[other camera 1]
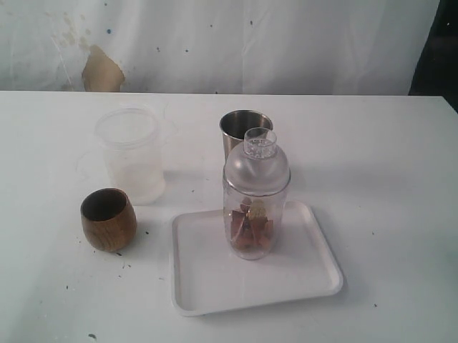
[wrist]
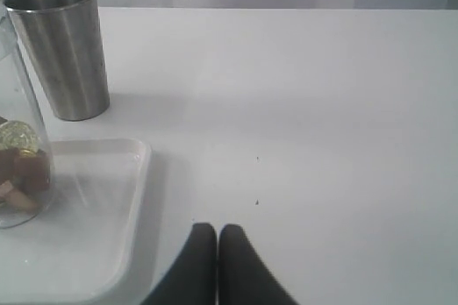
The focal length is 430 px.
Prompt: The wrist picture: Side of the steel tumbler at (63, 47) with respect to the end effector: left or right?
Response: left

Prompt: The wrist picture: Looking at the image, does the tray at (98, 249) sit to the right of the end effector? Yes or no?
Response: no

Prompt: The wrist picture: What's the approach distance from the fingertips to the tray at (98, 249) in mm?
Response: approximately 179 millimetres

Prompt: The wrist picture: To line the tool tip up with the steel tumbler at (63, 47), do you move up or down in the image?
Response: up

